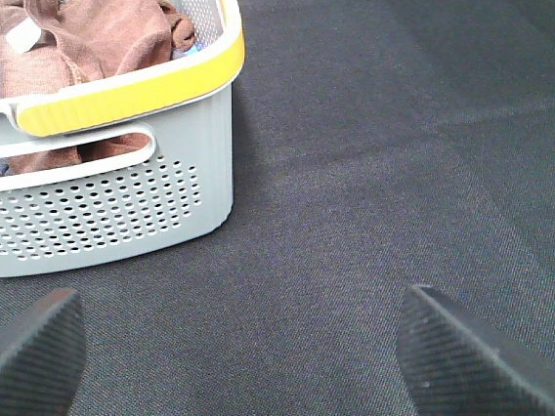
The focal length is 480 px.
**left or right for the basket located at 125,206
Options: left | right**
left

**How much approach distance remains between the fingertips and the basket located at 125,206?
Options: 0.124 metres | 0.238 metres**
0.238 metres

